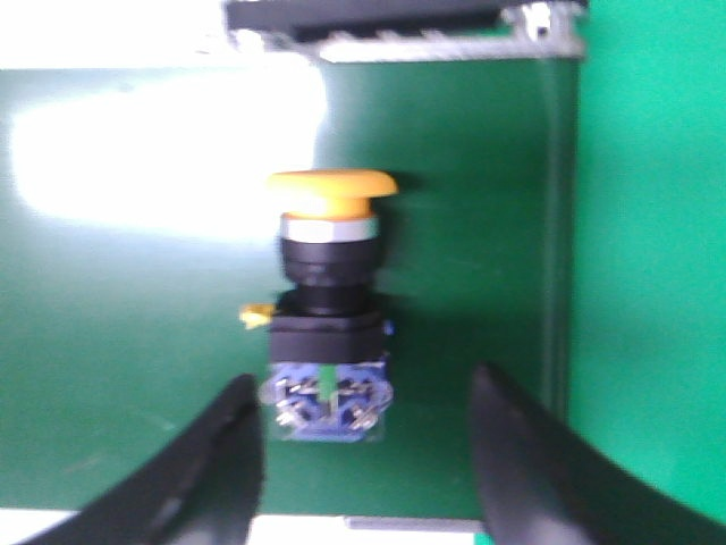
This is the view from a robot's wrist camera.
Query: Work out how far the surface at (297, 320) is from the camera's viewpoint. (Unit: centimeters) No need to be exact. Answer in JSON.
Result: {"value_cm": 16}
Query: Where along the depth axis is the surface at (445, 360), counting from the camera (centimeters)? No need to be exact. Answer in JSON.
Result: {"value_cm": 18}
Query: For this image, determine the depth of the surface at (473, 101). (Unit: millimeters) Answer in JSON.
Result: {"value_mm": 170}
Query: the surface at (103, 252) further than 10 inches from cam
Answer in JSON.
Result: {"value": false}
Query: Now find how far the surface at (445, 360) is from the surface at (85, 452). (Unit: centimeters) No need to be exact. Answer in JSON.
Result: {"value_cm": 13}
